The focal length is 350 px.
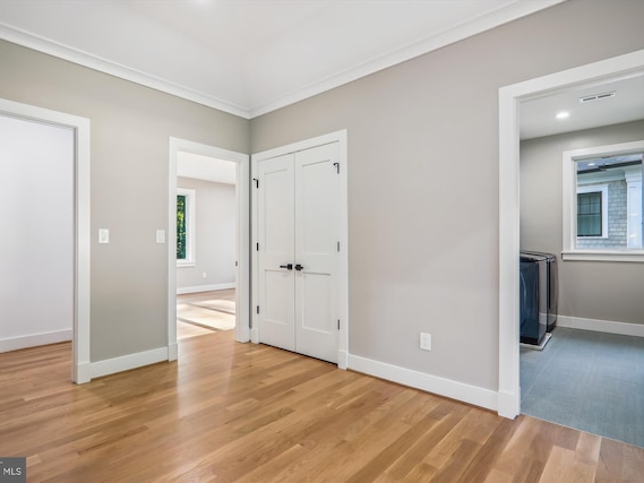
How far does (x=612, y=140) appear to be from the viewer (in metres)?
4.64

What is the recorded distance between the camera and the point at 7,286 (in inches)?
149

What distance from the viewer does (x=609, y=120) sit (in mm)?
4482

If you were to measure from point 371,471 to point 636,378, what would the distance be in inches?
108

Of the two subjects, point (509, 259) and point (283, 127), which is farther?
point (283, 127)

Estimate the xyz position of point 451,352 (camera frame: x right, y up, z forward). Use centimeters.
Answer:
(98, -84, 269)

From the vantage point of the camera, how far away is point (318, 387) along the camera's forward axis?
2.87m

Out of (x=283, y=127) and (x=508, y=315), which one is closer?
(x=508, y=315)

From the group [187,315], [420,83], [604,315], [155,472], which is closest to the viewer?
[155,472]

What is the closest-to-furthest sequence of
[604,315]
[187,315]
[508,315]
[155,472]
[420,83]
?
[155,472] < [508,315] < [420,83] < [604,315] < [187,315]

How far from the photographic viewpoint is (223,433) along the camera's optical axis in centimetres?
212

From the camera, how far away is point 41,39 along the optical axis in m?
2.62

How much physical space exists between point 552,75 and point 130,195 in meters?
3.45

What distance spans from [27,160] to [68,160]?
412 millimetres

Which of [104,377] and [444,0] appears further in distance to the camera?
[104,377]

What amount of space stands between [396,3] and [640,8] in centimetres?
142

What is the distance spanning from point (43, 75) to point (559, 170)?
6001 millimetres

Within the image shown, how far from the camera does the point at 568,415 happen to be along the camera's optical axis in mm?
2435

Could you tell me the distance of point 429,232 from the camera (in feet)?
9.18

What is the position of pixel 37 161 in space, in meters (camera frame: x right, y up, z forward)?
(-3.33, 0.94, 3.96)

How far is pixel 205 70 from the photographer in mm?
3456

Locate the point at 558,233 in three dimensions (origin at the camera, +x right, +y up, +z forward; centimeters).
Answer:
(331, 11, 501)

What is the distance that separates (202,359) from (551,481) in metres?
2.96
